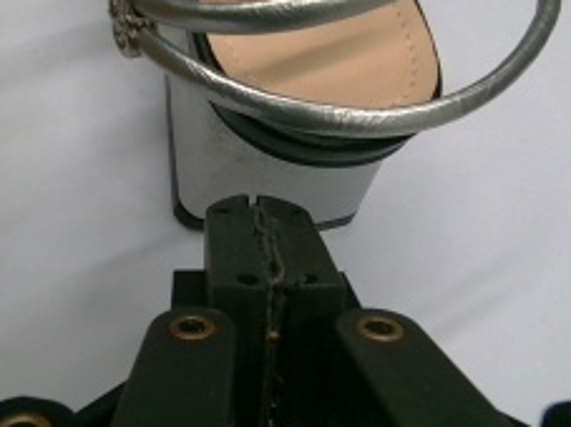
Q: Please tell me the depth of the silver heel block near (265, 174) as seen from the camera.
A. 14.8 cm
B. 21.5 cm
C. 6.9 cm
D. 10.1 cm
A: D
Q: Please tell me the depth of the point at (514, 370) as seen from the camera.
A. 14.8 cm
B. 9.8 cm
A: A
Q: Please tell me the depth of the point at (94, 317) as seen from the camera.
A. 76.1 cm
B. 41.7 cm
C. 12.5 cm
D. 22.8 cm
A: C
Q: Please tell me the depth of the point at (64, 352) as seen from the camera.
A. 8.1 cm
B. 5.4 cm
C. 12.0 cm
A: C
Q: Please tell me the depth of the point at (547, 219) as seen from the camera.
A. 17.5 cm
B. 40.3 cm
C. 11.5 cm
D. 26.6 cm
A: A
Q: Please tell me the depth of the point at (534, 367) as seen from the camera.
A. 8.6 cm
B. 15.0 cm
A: B
